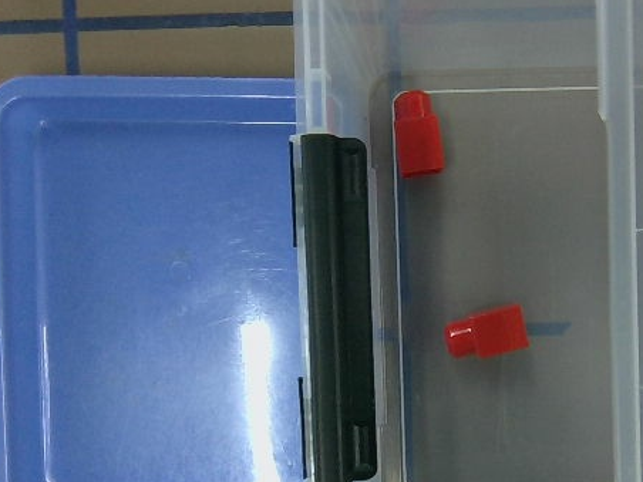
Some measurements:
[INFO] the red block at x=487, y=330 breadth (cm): 3
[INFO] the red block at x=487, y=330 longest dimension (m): 0.06
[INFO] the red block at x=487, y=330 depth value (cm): 47
